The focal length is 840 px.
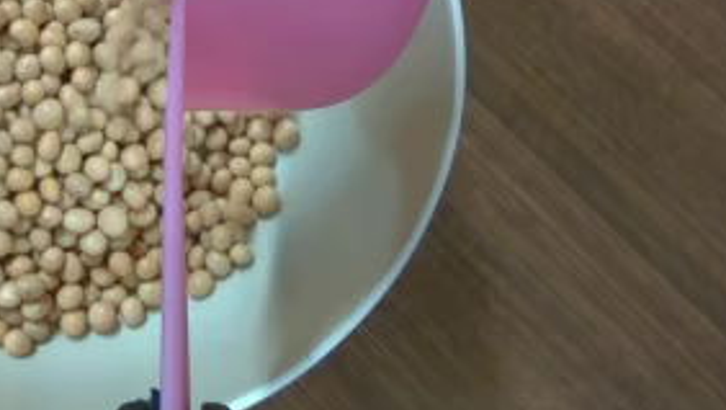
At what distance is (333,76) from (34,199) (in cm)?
10.4

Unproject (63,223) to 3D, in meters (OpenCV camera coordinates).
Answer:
(-0.072, 0.005, 0.193)

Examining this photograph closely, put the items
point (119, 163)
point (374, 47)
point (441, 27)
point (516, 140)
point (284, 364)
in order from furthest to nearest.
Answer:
point (516, 140) → point (119, 163) → point (441, 27) → point (284, 364) → point (374, 47)

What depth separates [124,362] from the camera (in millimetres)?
189

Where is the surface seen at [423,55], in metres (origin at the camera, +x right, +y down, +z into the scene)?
(0.012, -0.032, 0.183)

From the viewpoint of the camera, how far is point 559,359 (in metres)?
0.282

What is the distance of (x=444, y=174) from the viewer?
6.67 inches

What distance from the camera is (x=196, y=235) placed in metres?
0.210

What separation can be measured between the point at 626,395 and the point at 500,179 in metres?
0.076

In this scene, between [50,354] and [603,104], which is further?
[603,104]

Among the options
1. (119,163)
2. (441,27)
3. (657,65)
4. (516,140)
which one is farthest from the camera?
(657,65)

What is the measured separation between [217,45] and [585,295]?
208 mm

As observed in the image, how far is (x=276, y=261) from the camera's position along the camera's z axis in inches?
8.19

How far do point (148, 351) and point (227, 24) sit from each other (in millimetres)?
113

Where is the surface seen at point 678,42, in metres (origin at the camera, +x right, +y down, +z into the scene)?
(0.109, -0.058, 0.322)

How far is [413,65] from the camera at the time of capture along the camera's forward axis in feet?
0.607

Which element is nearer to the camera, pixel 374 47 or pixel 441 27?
pixel 374 47

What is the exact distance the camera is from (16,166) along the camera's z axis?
18.6cm

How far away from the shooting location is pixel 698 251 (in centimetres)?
30.4

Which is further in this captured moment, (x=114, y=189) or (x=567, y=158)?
(x=567, y=158)

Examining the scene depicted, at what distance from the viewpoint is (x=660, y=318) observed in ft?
0.968

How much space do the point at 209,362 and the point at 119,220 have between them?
0.044 m
